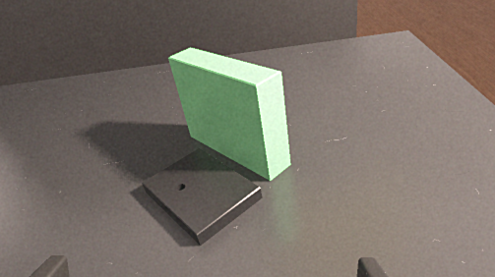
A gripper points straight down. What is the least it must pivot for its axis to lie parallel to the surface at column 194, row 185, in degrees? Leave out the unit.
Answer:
90
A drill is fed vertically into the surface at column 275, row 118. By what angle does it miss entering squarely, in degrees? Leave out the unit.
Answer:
90
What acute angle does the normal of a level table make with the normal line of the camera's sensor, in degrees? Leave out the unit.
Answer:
56
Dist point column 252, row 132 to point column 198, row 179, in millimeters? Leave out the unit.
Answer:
50
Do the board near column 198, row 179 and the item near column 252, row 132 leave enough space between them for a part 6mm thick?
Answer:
yes
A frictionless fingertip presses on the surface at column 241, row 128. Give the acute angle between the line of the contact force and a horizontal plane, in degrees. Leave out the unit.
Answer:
0
